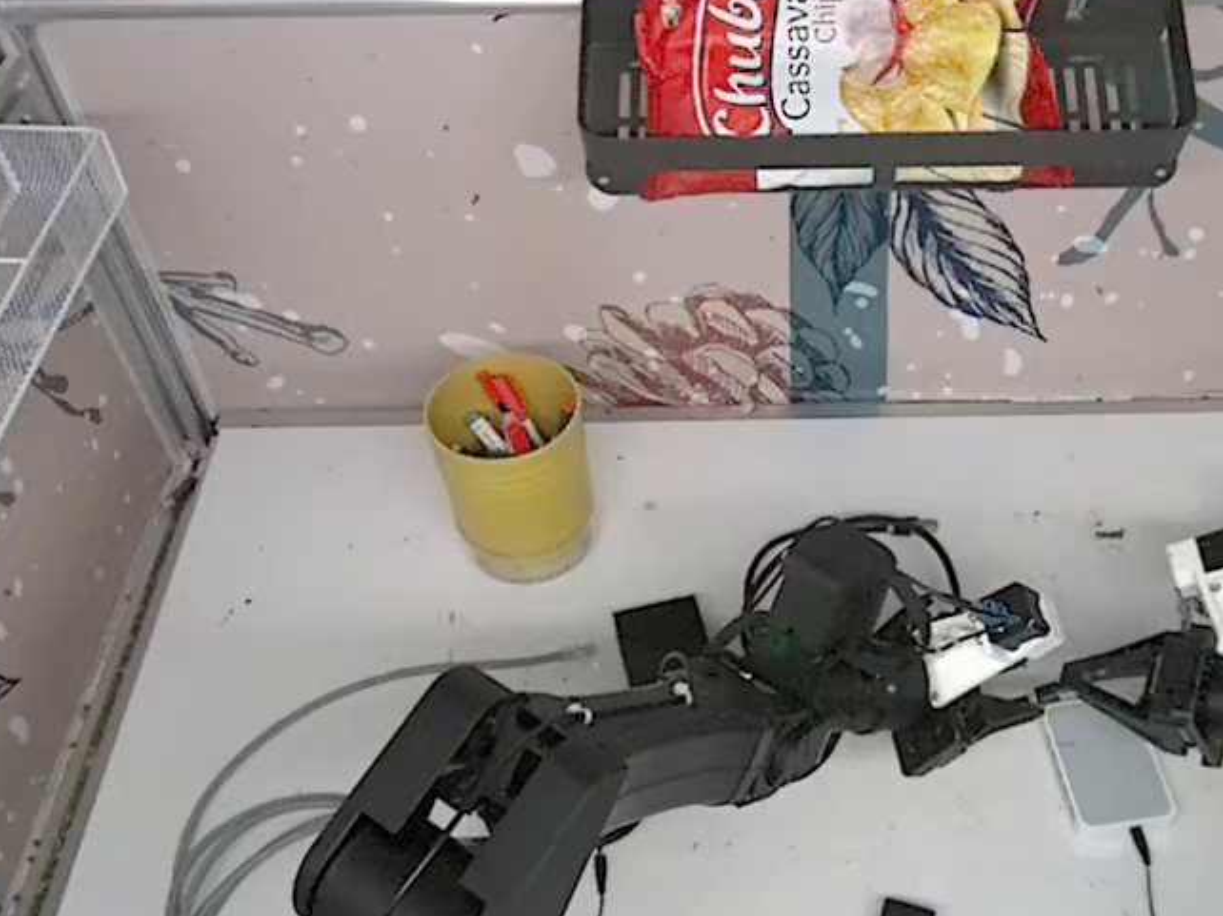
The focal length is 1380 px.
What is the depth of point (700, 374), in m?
1.251
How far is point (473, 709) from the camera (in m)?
0.582
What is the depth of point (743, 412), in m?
1.269
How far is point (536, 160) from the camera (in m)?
1.087
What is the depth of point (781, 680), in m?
0.798
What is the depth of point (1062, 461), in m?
1.200
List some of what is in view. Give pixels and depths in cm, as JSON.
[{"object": "yellow pen cup", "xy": [515, 459], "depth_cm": 100.3}, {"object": "red cassava chips bag", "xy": [745, 23], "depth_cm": 88.8}]
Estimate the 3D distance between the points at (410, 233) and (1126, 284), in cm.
60.5
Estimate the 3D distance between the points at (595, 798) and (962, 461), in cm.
71.2
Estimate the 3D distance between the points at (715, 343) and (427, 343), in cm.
25.4
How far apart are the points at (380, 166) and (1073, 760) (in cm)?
69.8
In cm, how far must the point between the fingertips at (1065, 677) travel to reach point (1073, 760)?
8.0
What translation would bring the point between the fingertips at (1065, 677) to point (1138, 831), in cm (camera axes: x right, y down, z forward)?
5.5, 10.9, 2.3
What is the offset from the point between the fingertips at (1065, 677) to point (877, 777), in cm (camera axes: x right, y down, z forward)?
-13.1, 5.9, -5.0
